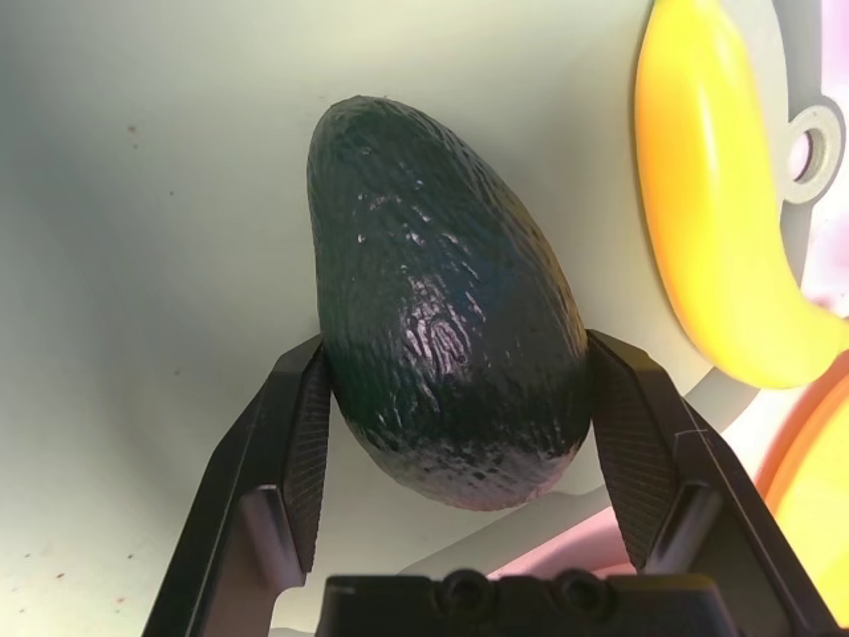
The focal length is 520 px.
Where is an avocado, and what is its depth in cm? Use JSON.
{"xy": [453, 331], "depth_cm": 9.5}
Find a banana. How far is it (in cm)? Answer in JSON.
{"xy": [738, 301], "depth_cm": 16.4}
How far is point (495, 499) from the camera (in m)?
0.106
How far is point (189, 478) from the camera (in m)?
0.136
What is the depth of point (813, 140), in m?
0.188
